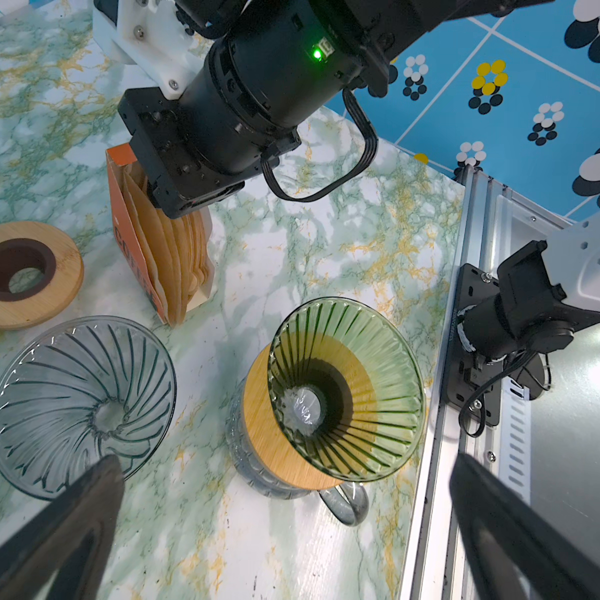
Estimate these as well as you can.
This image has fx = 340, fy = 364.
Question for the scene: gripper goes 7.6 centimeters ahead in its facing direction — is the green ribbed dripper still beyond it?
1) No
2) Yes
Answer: 2
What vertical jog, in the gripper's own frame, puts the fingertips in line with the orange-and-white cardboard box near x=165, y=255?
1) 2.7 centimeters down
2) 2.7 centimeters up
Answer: 1
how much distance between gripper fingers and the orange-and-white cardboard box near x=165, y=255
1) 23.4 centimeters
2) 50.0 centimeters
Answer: 1
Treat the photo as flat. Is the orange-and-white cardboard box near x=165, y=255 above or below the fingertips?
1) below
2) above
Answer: 2
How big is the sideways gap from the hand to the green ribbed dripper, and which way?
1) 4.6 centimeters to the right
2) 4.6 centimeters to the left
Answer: 1
